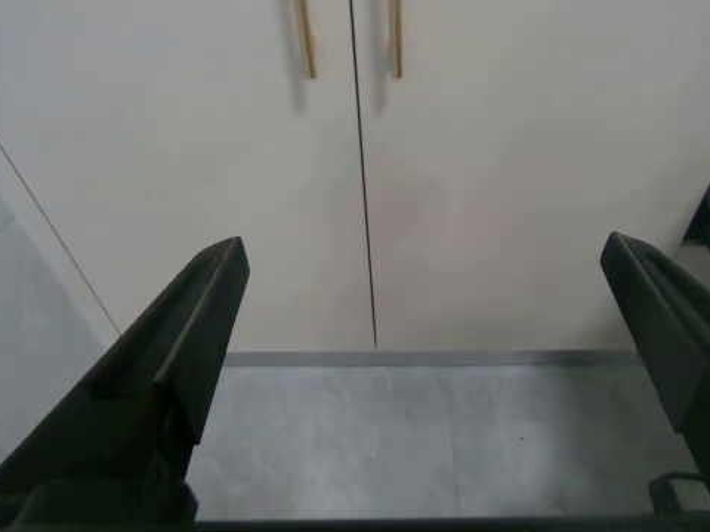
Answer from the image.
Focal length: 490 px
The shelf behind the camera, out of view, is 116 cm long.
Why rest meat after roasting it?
Resting lets the juices settle back through the meat so it stays moist when cut.
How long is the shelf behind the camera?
116 cm
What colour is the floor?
The floor is grey.
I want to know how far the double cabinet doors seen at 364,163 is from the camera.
around 550 mm
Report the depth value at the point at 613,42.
around 441 mm
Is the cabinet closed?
Yes, it is.
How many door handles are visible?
Two handles
